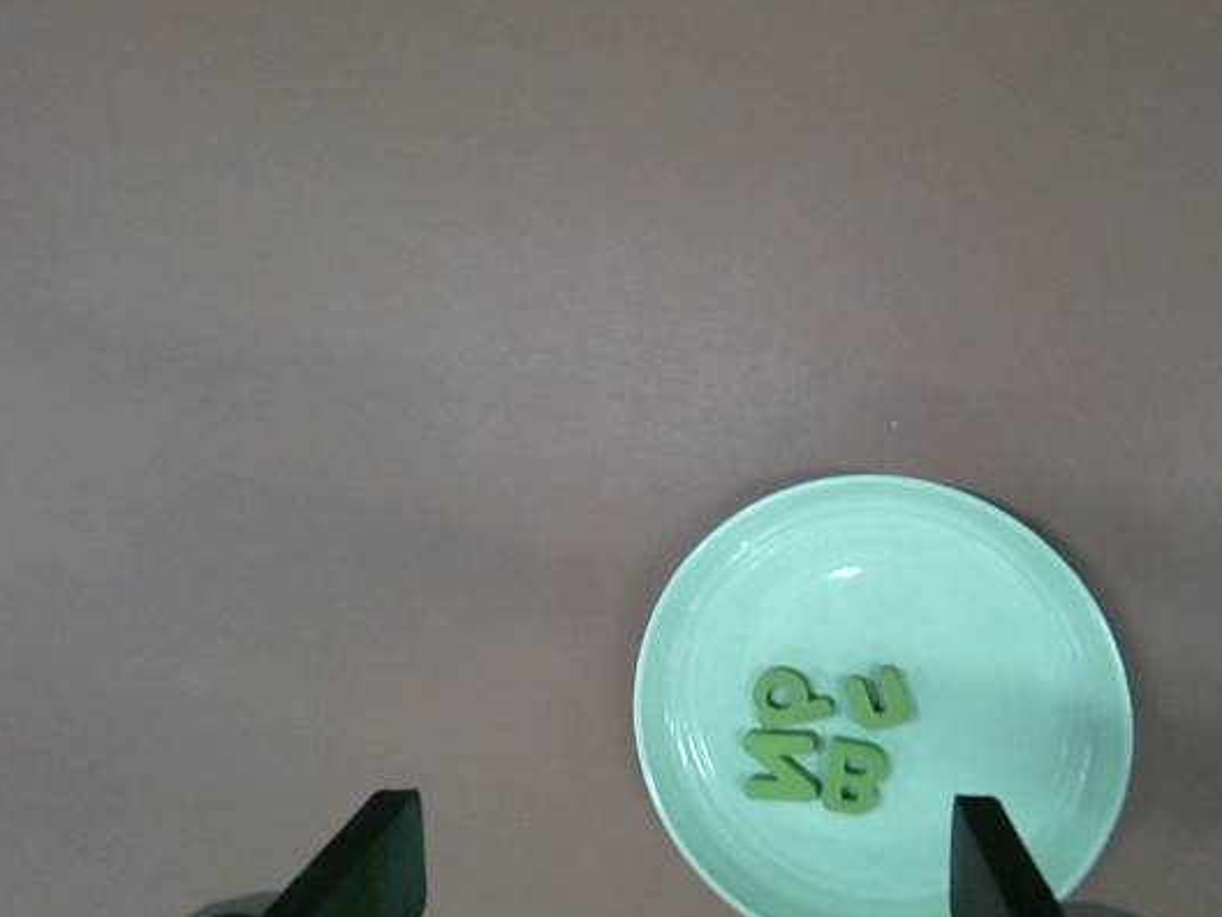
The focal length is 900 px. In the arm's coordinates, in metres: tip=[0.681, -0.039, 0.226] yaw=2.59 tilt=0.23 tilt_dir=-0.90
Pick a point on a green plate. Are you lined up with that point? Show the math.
Green plate: at (841, 577)
Going straight down, the gripper lands at: (835, 645)
Error right in the picture ≈ 0.003 m
Error up in the picture ≈ 0.029 m
Picture right, in the arm's axes = (cos(yaw), sin(yaw)) = (cos(2.59), sin(2.59)) = (-0.852, 0.524)
Picture up, in the arm's axes = (-sin(yaw), cos(yaw)) = (-0.524, -0.852)
Move = error right × picture right + error up × picture up = 0.003 × (-0.852, 0.524) + 0.029 × (-0.524, -0.852) = (-0.018, -0.023) m
Target = tip + move = (0.681, -0.039) + (-0.018, -0.023) = (0.663, -0.062) m
Distance to move = √((-0.018)² + (-0.023)²) = 0.029 m
Lined up (within 0.02 m)? 0.029 ≥ 0.02, so no
